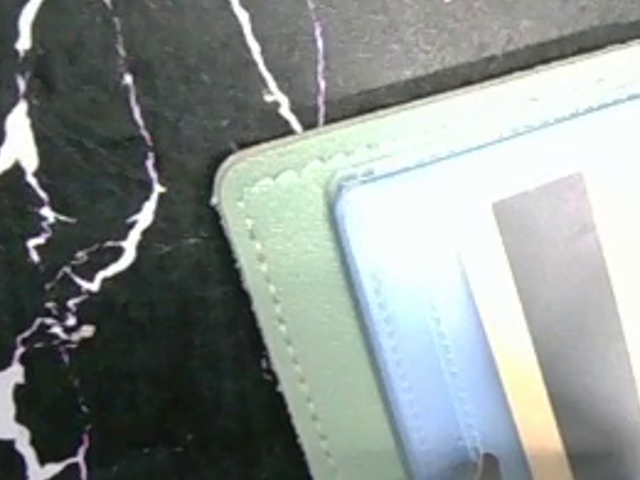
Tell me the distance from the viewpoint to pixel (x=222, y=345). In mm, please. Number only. 142
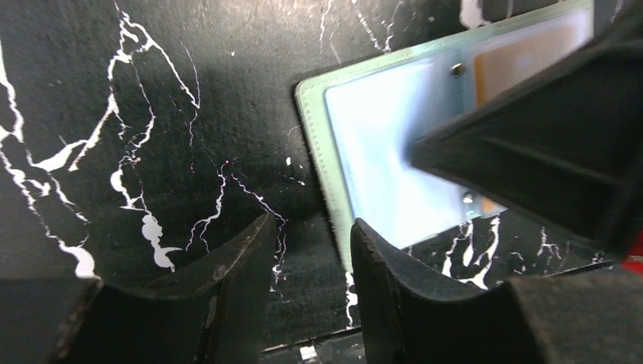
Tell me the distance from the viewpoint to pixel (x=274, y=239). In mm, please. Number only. 149
